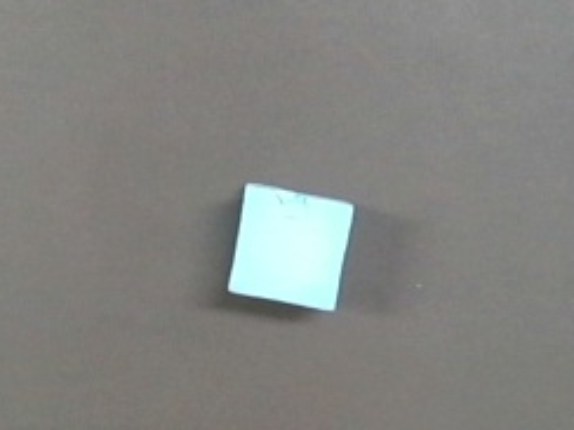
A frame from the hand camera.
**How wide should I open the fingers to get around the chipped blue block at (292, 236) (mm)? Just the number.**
60

